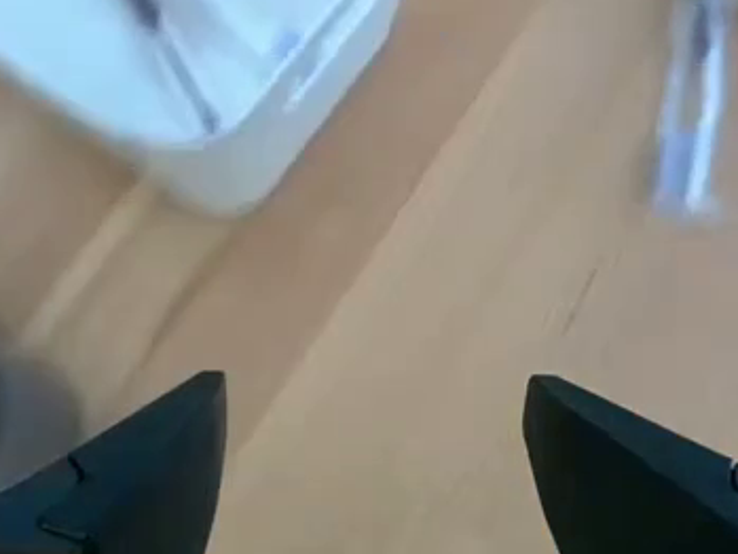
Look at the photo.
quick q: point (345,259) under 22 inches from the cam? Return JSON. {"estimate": true}
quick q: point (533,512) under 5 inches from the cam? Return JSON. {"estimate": false}
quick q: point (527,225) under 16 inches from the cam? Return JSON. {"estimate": true}
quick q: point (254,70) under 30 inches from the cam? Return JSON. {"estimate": true}
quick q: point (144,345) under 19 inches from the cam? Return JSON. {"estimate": true}
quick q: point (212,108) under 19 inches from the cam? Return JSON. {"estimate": true}
